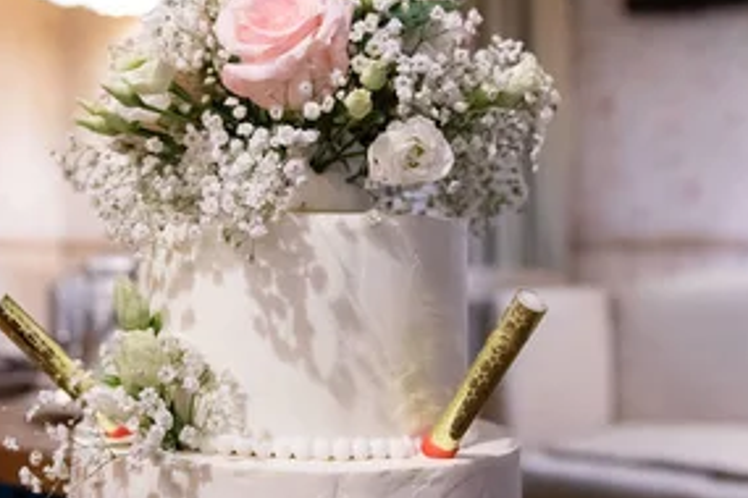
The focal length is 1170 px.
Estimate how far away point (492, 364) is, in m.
0.96
